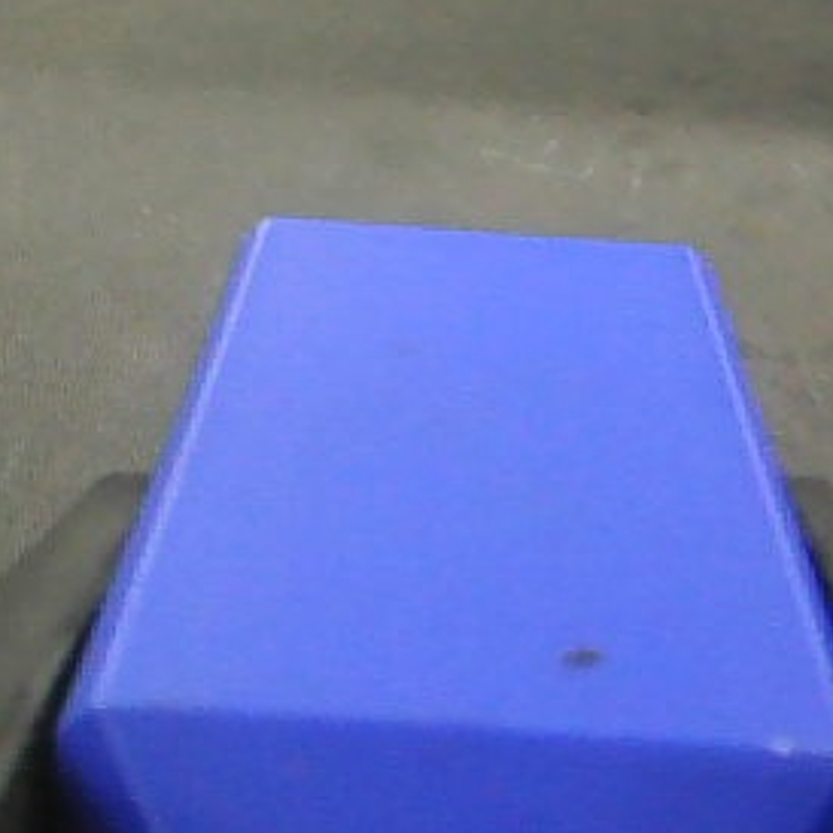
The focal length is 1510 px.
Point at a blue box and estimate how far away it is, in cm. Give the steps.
Position in the image: (460, 688)
Edge pixels: (104, 606), (825, 606)
Size in the image = 825 - 104 = 721 px
True size ≈ 4.4 cm
Depth = focal length * true size / size in the image = 1510 * 4.4 / 721 = 9.2 cm
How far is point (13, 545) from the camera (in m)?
0.415
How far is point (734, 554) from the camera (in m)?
0.098
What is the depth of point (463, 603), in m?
0.092
